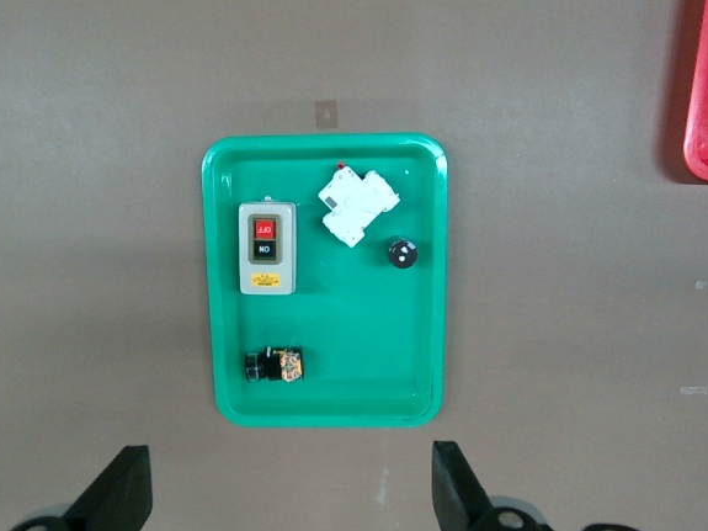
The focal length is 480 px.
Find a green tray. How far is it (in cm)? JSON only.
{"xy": [365, 318], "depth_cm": 56.2}
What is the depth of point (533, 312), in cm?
55.3
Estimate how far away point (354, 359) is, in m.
0.572
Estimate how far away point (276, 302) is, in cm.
56.3
